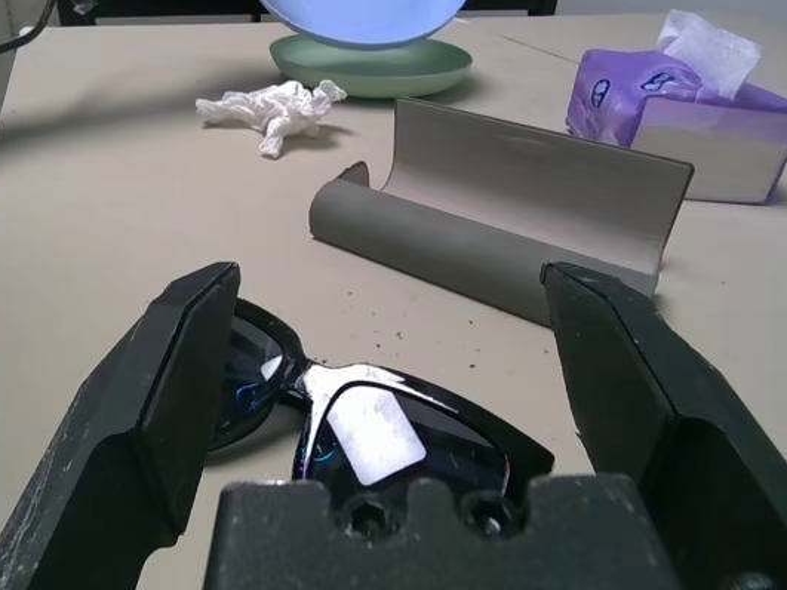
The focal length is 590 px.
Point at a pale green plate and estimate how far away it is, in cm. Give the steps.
Pixel: (375, 63)
Opposite edges: (275, 63), (469, 72)
Size in the image = sqrt((469 - 275)**2 + (72 - 63)**2) = 194 px
Real size ~ 16.7 cm
Depth = focal length * real size / size in the image = 590 * 16.7 / 194 = 50.8 cm
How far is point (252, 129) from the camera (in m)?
0.415
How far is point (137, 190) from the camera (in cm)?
32.1
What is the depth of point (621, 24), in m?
0.928
